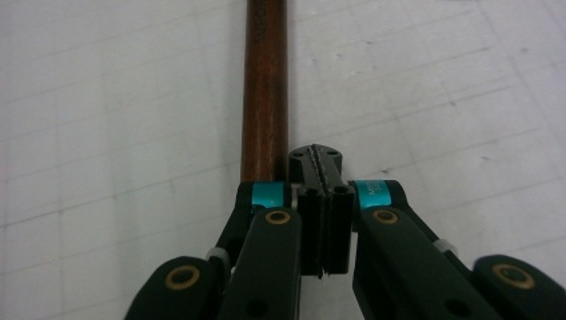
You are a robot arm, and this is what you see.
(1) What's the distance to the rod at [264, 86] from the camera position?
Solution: It's 95 mm away.
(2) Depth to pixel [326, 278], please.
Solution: About 101 mm from the camera.
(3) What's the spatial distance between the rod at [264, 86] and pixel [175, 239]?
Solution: That's roughly 67 mm.
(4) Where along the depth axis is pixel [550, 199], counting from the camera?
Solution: Its depth is about 105 mm.
